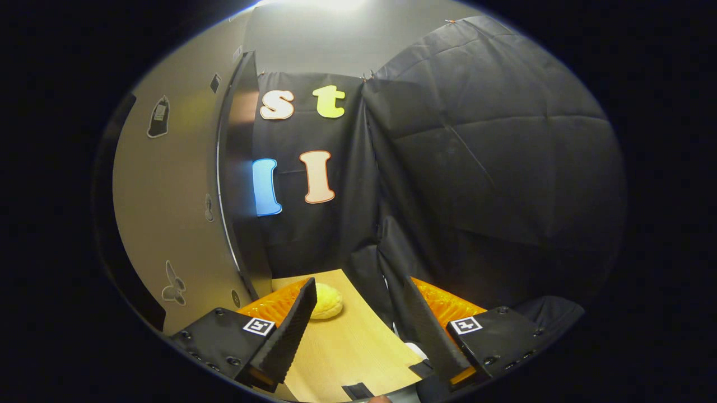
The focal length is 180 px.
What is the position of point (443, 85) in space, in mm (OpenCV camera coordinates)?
(276, -449, 410)

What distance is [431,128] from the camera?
51.1cm

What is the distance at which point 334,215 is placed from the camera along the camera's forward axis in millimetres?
890

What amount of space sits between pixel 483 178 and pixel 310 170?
720 mm

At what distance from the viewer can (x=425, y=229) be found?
2.190ft

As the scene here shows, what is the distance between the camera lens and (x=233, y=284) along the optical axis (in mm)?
231

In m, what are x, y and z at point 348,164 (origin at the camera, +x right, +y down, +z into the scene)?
(-0.060, -0.238, 0.882)

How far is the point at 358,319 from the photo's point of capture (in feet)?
1.497

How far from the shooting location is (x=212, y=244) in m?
0.205

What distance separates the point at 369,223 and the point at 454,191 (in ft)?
1.714

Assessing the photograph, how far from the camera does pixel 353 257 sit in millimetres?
945

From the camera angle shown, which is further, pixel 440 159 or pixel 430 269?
pixel 430 269

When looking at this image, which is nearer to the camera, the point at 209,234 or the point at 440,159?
the point at 209,234

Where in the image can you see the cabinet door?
[168, 212]

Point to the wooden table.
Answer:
(347,341)

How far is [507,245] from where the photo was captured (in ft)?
1.163

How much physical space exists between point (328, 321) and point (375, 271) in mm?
515

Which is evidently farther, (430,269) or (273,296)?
(430,269)

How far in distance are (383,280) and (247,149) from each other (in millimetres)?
948
